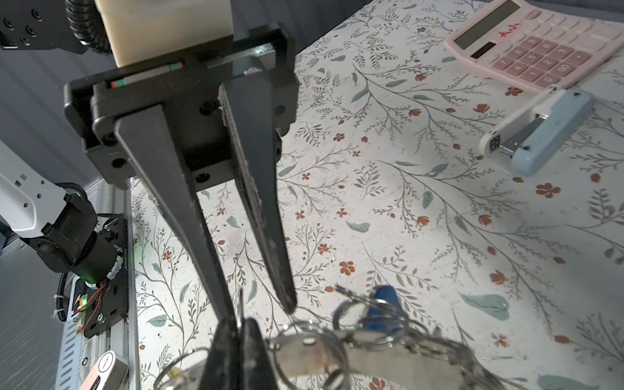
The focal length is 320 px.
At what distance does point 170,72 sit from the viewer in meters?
0.121

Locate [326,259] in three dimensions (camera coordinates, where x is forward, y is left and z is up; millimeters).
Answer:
(390, -11, -67)

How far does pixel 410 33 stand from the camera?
1.957 ft

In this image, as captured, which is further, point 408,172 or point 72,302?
point 72,302

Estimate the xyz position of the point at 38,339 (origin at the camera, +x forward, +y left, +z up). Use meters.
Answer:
(0.447, 0.425, -0.215)

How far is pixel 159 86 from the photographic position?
11.5 cm

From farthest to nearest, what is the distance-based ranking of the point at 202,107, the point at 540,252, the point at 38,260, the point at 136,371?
the point at 38,260
the point at 136,371
the point at 540,252
the point at 202,107

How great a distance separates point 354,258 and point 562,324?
162 millimetres

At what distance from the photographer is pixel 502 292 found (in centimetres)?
32.6

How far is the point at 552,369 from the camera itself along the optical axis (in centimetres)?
29.1

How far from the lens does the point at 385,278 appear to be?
1.180 ft

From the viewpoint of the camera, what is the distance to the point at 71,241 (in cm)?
38.8

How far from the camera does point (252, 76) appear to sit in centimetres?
12.3

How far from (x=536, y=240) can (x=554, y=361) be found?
9.3cm

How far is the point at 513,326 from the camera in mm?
311

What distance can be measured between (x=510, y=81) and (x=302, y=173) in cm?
27.4

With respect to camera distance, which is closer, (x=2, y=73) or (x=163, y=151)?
(x=163, y=151)

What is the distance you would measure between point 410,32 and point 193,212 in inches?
23.73

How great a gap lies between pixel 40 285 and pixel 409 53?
76.3 centimetres

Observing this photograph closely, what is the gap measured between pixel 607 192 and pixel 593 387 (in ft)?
0.517

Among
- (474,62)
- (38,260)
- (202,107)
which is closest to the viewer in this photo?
(202,107)

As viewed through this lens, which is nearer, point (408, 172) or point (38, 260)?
point (408, 172)

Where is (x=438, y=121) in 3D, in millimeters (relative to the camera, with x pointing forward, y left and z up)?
(457, -158, 93)
